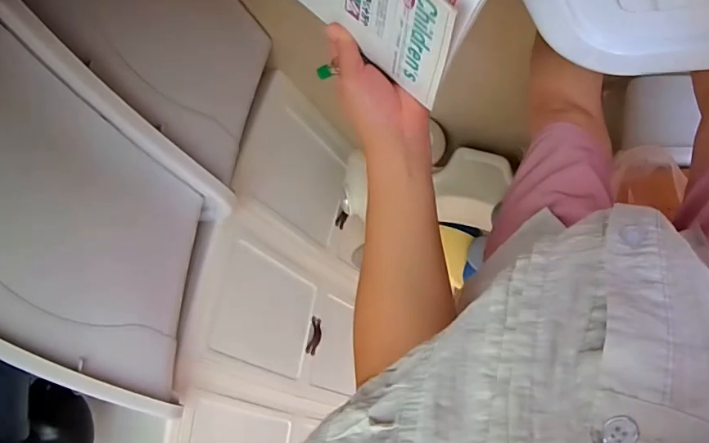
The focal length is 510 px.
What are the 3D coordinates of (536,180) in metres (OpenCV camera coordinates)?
(0.207, -0.047, 0.548)

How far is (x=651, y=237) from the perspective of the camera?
0.18 m

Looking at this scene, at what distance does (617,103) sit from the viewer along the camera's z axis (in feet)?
3.37

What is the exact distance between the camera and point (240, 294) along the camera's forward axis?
121.0cm

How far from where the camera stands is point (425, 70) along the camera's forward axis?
37.9cm

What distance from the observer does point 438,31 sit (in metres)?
0.33

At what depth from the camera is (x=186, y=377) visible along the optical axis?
3.536 feet

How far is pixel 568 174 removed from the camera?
533 millimetres

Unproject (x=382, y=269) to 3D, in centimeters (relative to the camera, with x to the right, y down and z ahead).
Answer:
(2.3, 4.1, 43.0)

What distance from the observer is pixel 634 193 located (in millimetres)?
773

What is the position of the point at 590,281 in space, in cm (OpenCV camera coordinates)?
(9.4, 2.5, 18.6)

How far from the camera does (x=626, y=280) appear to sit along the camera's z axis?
16.5cm
